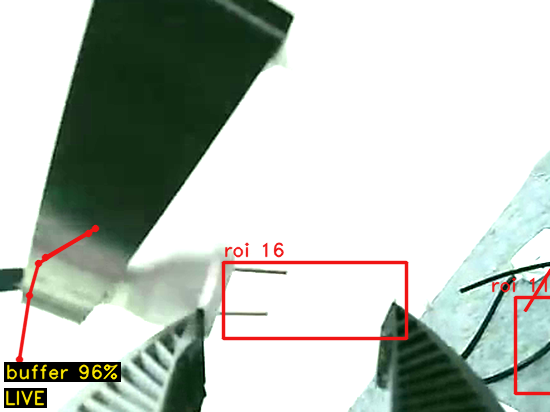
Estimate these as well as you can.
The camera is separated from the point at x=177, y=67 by 7 cm.
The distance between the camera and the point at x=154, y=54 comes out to 7 cm.
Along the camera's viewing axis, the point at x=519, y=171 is 80 cm out.
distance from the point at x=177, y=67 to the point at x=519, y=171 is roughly 81 cm
